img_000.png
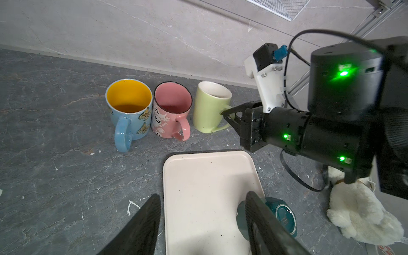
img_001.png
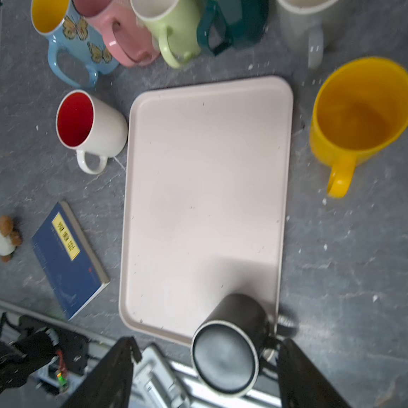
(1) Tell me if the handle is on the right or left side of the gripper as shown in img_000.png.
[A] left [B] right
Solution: A
